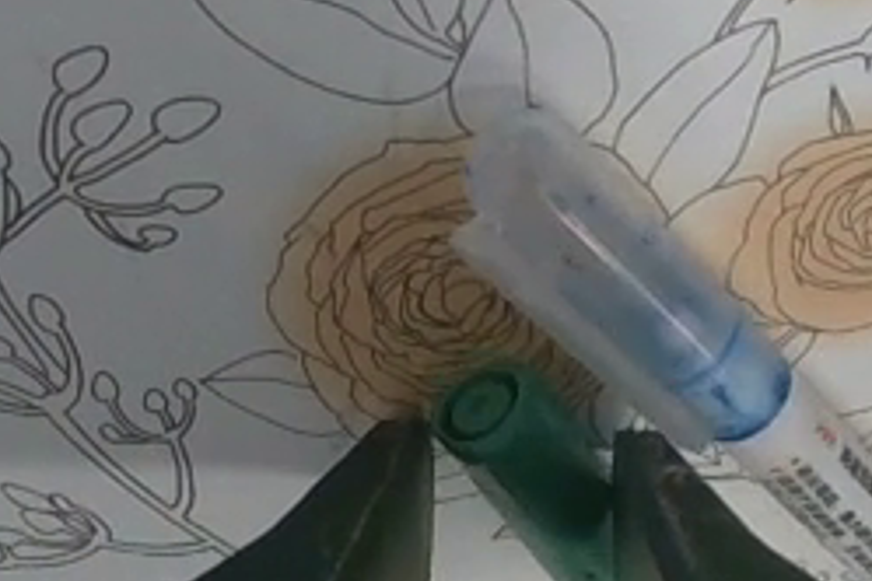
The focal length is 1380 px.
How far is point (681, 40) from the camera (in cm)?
12.5
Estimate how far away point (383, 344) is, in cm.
14.1
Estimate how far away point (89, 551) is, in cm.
15.3
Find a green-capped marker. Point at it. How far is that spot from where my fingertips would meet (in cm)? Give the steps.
Where the fingertips would meet: pixel (516, 452), depth ~ 14.9 cm
Green-capped marker: pixel (523, 446), depth ~ 14.1 cm
Ahead = object depth - fingertip depth = 14.1 - 14.9 = -0.8 cm
Right of the fingertips ~ 0.1 cm
Down from the fingertips ~ -0.2 cm
Distance = sqrt(ahead**2 + right**2 + down**2) = sqrt((-0.8)**2 + 0.1**2 + (-0.2)**2) = 0.8 cm
